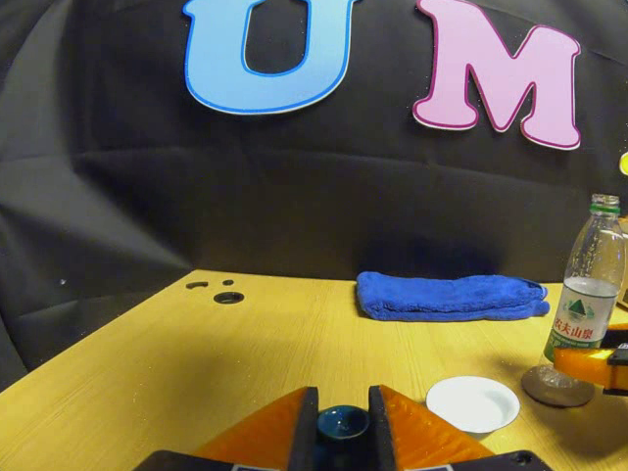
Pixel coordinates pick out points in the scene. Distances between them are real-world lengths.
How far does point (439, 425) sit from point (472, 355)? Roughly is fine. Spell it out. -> Three hundred four millimetres
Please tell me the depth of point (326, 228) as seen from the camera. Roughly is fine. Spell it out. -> Five hundred sixty-five millimetres
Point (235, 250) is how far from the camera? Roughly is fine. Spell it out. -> Six hundred twenty-three millimetres
